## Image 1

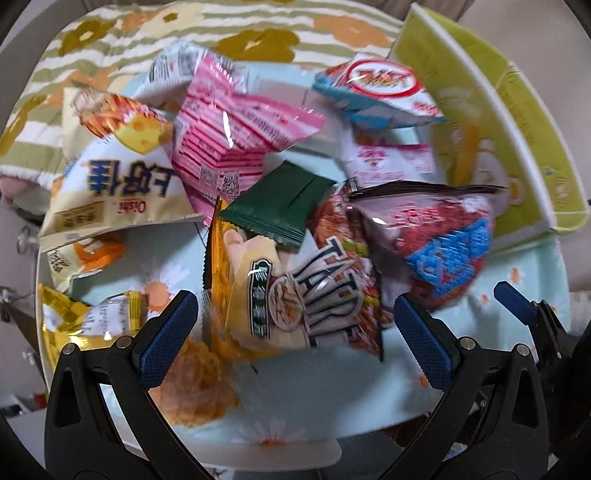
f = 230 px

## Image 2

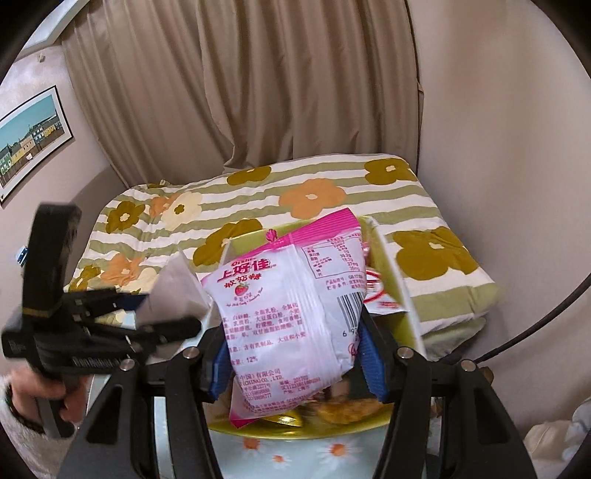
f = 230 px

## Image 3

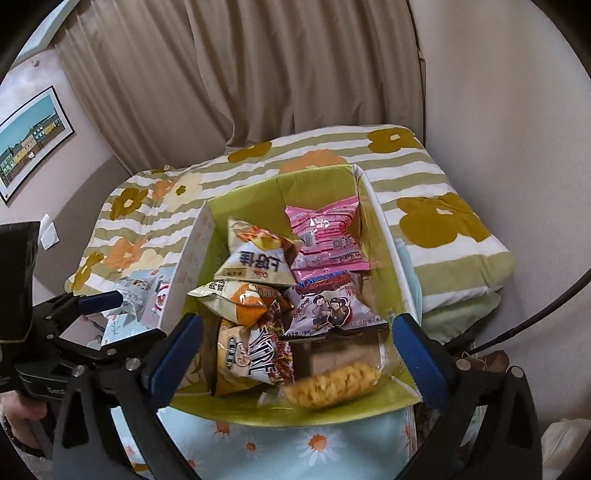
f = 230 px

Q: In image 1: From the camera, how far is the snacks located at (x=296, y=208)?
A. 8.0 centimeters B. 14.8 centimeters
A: B
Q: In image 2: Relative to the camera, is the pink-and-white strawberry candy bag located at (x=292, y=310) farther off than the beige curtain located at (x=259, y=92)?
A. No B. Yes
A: A
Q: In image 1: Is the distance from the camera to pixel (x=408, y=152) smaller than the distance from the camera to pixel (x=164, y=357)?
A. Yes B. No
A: B
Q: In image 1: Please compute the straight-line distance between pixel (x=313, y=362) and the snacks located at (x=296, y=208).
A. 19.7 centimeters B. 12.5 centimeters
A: B
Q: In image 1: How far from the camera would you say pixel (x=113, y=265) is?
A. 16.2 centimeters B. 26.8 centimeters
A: A
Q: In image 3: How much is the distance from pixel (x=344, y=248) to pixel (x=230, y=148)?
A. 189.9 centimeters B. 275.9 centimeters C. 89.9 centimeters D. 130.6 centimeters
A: D
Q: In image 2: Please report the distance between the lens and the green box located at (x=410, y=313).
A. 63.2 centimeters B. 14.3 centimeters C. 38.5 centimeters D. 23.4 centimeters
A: D
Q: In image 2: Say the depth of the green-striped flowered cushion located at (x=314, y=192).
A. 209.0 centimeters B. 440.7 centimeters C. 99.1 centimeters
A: C
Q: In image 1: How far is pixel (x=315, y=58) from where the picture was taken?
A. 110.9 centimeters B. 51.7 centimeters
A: B
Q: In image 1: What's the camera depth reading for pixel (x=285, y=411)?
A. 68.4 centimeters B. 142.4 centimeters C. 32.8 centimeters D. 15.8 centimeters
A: D
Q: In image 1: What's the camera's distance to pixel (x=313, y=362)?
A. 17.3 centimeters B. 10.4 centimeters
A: A
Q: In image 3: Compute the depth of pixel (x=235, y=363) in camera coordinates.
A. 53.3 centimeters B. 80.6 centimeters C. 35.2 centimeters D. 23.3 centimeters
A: D
